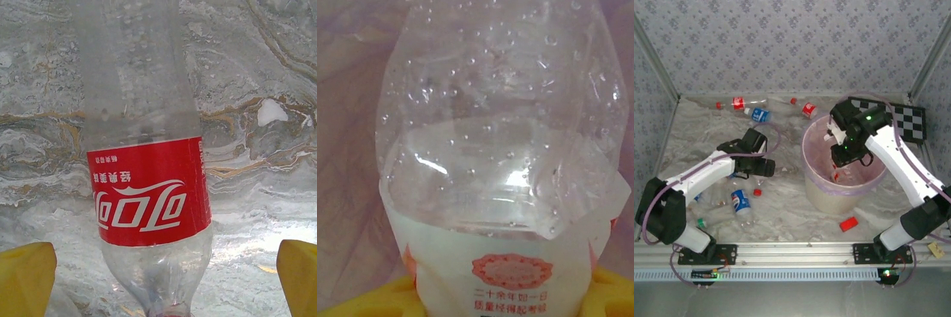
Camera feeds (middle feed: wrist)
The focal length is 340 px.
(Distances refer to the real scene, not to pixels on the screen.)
### Calculate the distance from the spot at (447, 256) to the spot at (601, 290).
4 cm

### Please tell me the depth of the spot at (447, 256) as seen from the camera.
6 cm

### What's the depth of the spot at (491, 298) in this frame?
6 cm

### Any idea how far the spot at (435, 266) is from the spot at (488, 297)?
1 cm

### So how far away from us is the spot at (475, 303) in this picture?
6 cm

